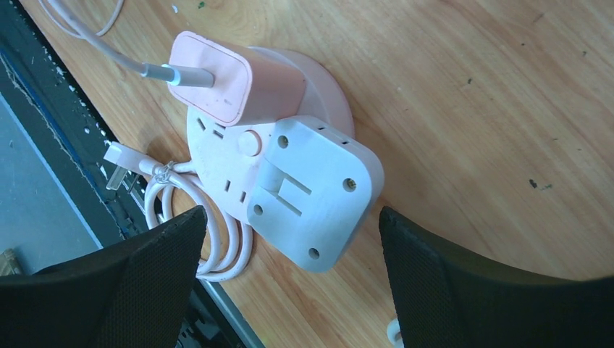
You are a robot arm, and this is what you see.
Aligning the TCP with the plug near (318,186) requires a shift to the right.
